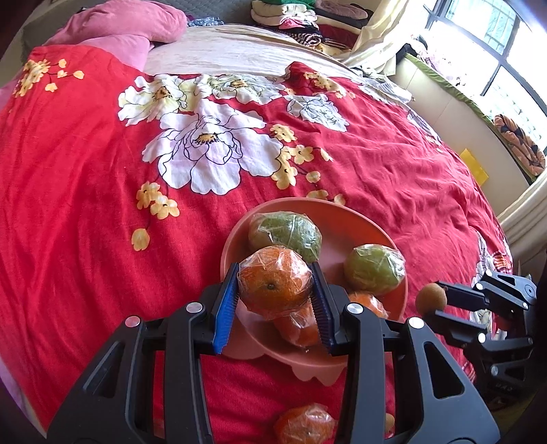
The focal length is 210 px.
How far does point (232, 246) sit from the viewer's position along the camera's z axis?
143mm

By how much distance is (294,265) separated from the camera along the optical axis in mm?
102

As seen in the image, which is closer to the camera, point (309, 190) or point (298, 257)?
point (298, 257)

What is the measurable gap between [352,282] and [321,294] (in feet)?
0.247

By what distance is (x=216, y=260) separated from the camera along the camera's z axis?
146 mm

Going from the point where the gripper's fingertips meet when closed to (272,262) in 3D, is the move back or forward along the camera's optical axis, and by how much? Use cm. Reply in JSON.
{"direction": "back", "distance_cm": 3.0}

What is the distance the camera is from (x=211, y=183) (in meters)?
0.177

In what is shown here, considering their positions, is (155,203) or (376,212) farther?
(376,212)

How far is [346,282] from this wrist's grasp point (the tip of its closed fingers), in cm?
6.7

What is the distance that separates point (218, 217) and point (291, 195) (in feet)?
0.230

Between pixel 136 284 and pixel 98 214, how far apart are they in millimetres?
79

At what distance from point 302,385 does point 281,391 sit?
0.015m

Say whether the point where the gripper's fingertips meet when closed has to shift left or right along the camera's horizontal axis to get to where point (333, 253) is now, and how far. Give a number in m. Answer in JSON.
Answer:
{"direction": "right", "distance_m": 0.051}

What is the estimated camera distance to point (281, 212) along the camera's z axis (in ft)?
0.484

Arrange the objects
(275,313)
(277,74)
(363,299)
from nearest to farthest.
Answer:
(275,313) → (363,299) → (277,74)

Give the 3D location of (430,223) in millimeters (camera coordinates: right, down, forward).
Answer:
(209, 6, 221)

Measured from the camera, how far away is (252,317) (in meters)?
0.126

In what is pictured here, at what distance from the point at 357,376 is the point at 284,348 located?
8.4cm

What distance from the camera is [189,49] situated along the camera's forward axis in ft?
1.619

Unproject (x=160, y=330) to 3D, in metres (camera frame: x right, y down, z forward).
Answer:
(-0.045, 0.045, 0.067)

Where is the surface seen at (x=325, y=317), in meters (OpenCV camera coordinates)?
(0.021, 0.040, 0.077)

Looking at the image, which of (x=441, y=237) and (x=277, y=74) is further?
(x=277, y=74)

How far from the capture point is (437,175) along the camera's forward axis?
11.08 inches

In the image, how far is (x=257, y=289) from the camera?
0.312ft

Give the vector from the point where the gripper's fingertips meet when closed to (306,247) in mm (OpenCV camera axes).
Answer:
(22, -15, 6)

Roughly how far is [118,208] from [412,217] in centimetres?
30.3

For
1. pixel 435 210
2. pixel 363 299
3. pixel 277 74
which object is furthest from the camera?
pixel 277 74
